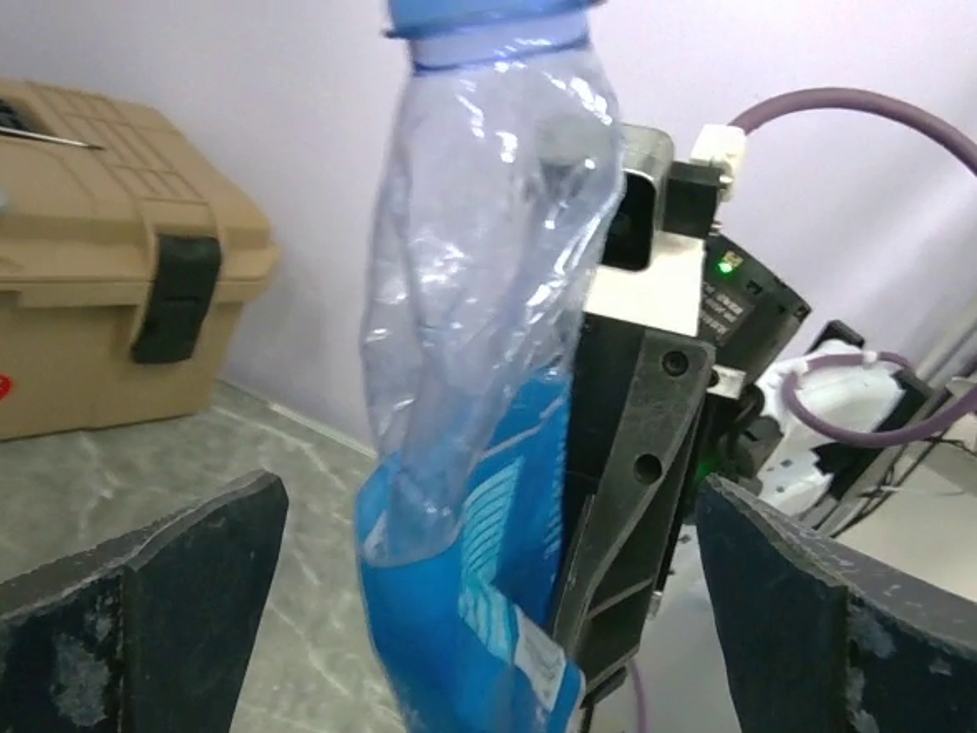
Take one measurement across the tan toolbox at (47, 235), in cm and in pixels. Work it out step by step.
Physical span ≈ 27.5 cm
Endpoints: (47, 87), (47, 432)
Span in the image = 432 − 87 = 345 px
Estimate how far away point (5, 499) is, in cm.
51.4
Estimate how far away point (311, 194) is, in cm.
69.0
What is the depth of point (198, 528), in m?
0.111
